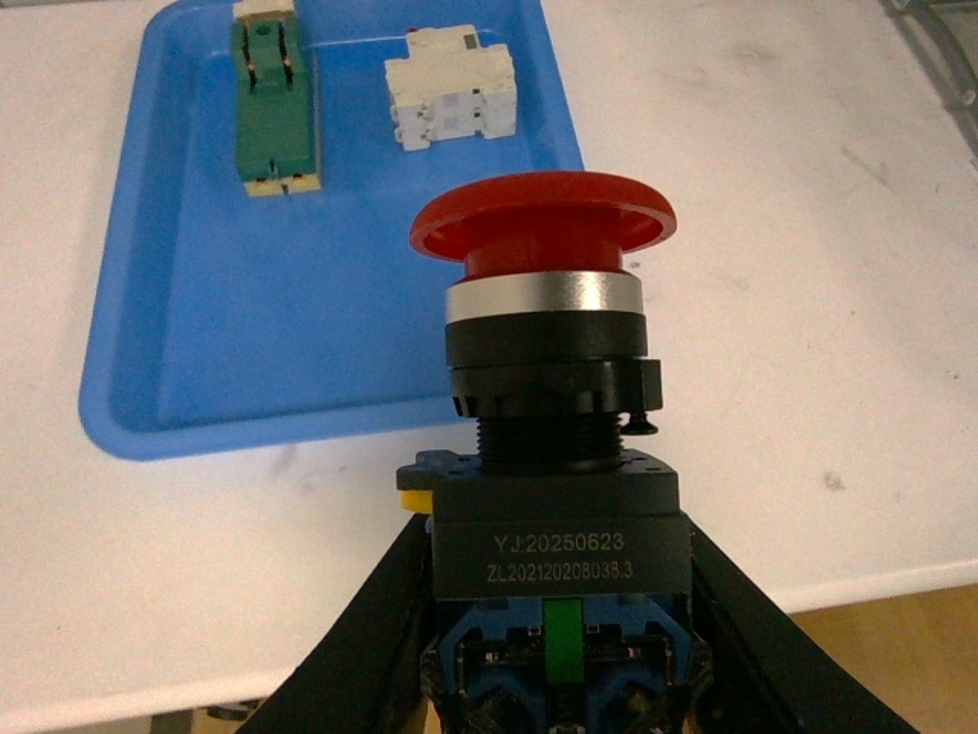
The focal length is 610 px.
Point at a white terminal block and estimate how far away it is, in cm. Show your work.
Pixel: (448, 95)
Edges: (389, 94), (513, 75)
Size in the image = √((513 − 389)² + (94 − 75)²) = 125 px
True size ≈ 7.4 cm
Distance = focal length × true size / size in the image = 610 × 7.4 / 125 = 36.1 cm
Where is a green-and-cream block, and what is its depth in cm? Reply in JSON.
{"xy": [275, 107], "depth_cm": 35.7}
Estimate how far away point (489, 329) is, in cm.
7.7
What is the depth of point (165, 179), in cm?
35.6
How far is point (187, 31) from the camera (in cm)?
39.9
